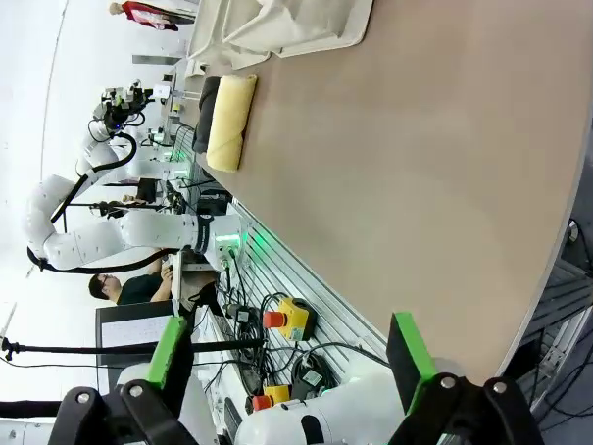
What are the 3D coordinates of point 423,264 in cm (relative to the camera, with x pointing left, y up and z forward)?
(-12.2, -3.9, 32.2)

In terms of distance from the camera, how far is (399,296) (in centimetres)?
34.7

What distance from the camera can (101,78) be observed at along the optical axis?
14.922ft

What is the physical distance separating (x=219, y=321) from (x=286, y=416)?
938 mm

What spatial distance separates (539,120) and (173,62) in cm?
281.4

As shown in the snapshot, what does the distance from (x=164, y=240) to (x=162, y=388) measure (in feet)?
3.347

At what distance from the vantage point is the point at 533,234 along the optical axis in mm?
223

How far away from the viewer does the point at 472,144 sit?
0.904ft

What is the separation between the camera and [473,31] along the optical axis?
266 millimetres

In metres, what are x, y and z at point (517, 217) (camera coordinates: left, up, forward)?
(-0.170, 0.005, 0.237)

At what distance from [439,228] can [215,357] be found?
43.39 inches

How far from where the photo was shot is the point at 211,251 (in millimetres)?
1140

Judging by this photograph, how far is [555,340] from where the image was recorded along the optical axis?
786mm

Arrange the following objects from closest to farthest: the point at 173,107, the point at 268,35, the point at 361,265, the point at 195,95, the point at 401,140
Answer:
the point at 401,140, the point at 361,265, the point at 268,35, the point at 195,95, the point at 173,107

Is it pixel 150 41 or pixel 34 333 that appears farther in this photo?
pixel 150 41

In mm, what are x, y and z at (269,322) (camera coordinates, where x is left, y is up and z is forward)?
(58, -213, 731)

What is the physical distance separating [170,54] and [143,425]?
5.974 meters

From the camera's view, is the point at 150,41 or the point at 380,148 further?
the point at 150,41

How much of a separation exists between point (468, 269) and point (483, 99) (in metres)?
0.147

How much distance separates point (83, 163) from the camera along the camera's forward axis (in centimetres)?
113.6

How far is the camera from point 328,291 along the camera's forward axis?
2.343 ft

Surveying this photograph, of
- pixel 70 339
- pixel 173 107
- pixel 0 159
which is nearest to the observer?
pixel 173 107
